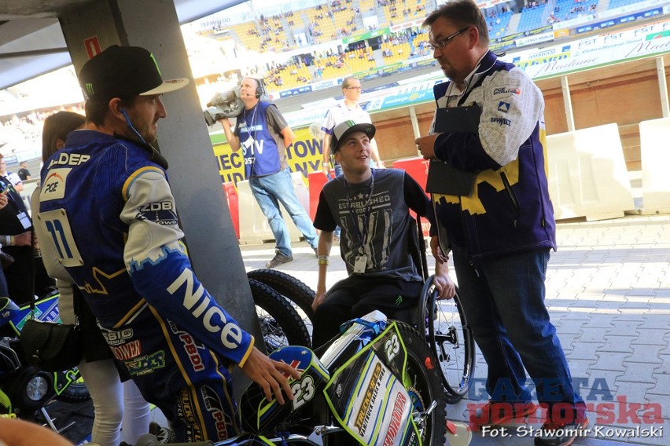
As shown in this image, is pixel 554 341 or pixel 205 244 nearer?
pixel 554 341

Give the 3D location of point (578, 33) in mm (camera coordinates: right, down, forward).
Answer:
(8032, -6267, 19797)

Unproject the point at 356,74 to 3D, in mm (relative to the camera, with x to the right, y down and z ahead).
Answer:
(961, -6587, 26656)

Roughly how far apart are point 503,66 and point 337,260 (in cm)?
497

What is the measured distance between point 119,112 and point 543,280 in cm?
189

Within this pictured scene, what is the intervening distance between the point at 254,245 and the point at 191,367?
24.1 ft

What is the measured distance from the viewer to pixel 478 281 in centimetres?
292

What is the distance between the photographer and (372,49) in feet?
90.8

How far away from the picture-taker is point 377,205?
3357 mm

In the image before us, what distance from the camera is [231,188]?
930cm

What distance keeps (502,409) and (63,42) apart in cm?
373

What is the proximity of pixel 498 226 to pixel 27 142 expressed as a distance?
29713 millimetres

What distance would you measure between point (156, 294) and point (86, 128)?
674 millimetres

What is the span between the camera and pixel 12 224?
4.48 m

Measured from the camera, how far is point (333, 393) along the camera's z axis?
210cm

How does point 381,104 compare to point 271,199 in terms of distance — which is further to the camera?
point 381,104

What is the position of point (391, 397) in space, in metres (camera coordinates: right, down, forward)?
(0.22, 0.69, 2.35)

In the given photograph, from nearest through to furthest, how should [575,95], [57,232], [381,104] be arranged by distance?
1. [57,232]
2. [575,95]
3. [381,104]

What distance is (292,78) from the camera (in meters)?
29.4

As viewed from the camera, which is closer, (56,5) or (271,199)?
(56,5)

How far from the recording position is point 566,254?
5.90m

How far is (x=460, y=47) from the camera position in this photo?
2.57 metres

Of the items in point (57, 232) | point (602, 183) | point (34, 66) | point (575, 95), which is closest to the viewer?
point (57, 232)
